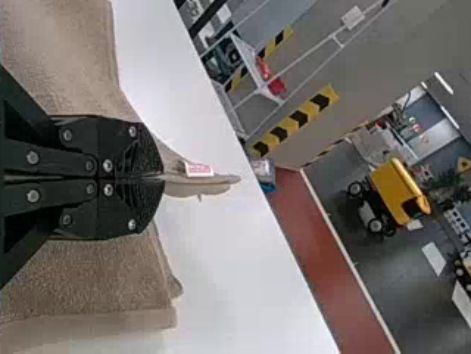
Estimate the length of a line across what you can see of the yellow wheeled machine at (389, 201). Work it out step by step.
True size ≈ 74.0 cm
Opposite edges: (372, 171), (403, 225)
Size in pixels = √((403 - 372)² + (225 - 171)²) = 62 px
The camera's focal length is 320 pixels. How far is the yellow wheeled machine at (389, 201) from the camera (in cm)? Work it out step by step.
Distance from the camera = focal length × true size / size in pixels = 320 × 74.0 / 62 = 381.9 cm
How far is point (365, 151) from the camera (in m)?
6.746
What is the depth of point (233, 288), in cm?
35.1
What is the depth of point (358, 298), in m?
2.632
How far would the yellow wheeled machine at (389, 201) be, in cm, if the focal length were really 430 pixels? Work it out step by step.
Distance from the camera = focal length × true size / size in pixels = 430 × 74.0 / 62 = 513.2 cm
